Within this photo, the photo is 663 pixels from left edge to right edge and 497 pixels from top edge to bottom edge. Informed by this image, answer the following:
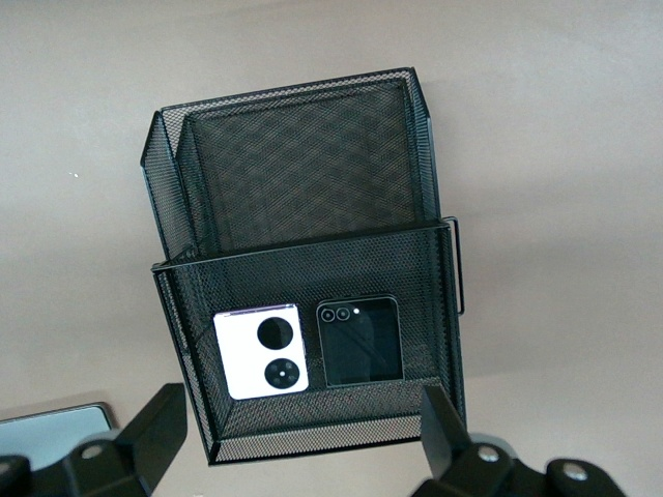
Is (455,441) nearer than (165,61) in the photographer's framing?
Yes

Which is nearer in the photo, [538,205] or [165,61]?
[165,61]

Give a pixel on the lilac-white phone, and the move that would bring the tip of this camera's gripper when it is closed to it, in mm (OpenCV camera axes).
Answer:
(261,351), offset (-53, 30, 192)

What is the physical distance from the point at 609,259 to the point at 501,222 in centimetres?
14.2

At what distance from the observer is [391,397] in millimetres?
414

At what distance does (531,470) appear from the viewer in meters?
0.106

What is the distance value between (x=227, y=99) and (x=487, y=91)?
28.0 cm

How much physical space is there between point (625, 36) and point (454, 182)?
228 mm

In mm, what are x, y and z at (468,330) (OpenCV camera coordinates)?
(170, 102, 505)

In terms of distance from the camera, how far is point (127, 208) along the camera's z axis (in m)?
0.472

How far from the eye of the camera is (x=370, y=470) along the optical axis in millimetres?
562

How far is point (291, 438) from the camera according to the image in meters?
0.391

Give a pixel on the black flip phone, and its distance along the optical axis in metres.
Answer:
(359, 343), 0.354 metres

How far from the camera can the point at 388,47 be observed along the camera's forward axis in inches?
16.71

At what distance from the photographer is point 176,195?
15.13 inches

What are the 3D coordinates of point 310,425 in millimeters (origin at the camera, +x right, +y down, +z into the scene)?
(-24, 175, 400)

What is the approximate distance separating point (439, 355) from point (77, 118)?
0.475m

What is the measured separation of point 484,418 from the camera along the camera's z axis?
53.7 centimetres

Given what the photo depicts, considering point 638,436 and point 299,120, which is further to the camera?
point 638,436

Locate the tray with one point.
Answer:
(312, 446)
